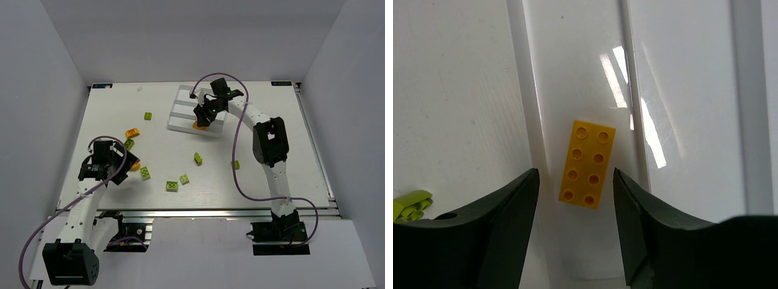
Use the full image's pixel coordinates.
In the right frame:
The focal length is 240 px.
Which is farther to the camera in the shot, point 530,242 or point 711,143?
point 530,242

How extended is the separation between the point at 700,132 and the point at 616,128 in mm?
66

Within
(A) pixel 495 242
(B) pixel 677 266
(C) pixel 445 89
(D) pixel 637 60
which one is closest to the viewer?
(B) pixel 677 266

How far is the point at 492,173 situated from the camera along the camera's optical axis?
20.9cm

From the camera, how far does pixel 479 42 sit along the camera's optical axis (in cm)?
19.6

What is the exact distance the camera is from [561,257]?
21.1 centimetres

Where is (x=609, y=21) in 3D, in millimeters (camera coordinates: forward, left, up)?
(182, -19, 98)

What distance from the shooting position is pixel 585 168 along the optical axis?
175 millimetres

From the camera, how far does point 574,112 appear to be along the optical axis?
0.19 m

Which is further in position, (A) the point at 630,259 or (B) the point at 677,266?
(A) the point at 630,259

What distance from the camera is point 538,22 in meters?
0.19

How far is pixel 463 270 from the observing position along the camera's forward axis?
6.2cm

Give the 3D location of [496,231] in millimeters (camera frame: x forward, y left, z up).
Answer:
(79, 30, -28)

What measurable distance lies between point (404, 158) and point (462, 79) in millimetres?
93

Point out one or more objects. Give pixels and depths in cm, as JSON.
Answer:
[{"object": "tray floor", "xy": [681, 89], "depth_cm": 18.3}]

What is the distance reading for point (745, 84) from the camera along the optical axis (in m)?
0.18

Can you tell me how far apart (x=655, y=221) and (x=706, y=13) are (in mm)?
176

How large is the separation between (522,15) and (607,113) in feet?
0.35
